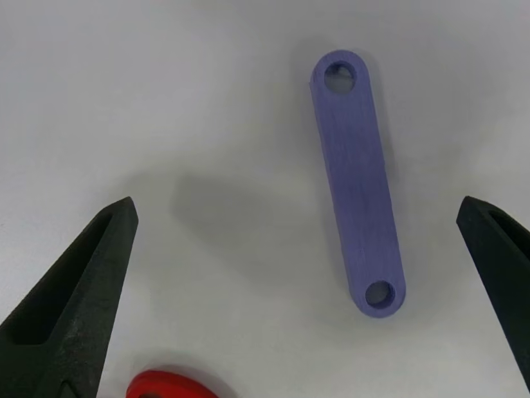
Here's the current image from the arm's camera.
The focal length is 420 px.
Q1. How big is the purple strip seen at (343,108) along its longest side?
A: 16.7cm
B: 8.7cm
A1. B

